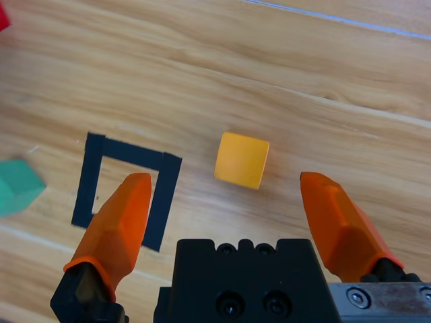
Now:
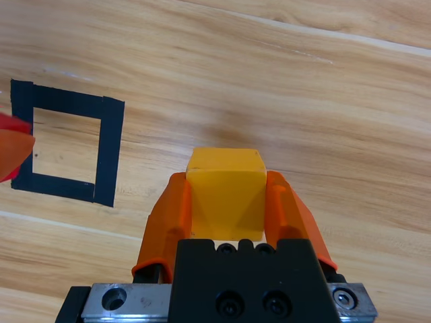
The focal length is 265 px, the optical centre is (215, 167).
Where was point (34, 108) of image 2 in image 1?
[103, 157]
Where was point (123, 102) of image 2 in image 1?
[181, 159]
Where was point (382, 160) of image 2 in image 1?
[428, 234]
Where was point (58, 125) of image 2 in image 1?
[121, 173]
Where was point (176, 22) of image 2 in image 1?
[235, 94]
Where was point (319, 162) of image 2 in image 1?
hidden
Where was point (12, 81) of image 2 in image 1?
[89, 133]
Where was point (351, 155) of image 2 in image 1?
[395, 226]
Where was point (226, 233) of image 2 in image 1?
hidden
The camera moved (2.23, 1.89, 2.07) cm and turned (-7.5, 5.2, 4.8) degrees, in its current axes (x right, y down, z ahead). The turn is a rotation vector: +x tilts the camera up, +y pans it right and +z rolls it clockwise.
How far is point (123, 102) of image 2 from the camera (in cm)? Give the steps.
In image 1: (181, 159)
Lens distortion: small
With the camera's turn undone = (181, 159) rotated by (7.5, -5.2, -4.8) degrees = (154, 128)
Disparity in x = 154 - 123 = 31 px
Pixels from centre = 154 - 215 = -61 px
Depth = (focal length * move right - pixels from centre * move ahead) / disparity = (265 * 2.23 - (-61) * 2.07) / 31 = (590.95 - (-126.27)) / 31 = 717.22 / 31 = 23.1 cm
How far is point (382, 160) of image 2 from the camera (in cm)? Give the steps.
In image 1: (428, 234)
Lens distortion: small
With the camera's turn undone = (428, 234) rotated by (7.5, -5.2, -4.8) degrees = (391, 180)
Disparity in y = 180 - 160 = 20 px
Pixels from centre = 180 - 167 = 13 px
Depth = (focal length * move down - pixels from centre * move ahead) / disparity = (265 * 1.89 - 13 * 2.07) / 20 = (500.85 - 26.91) / 20 = 473.94 / 20 = 23.7 cm
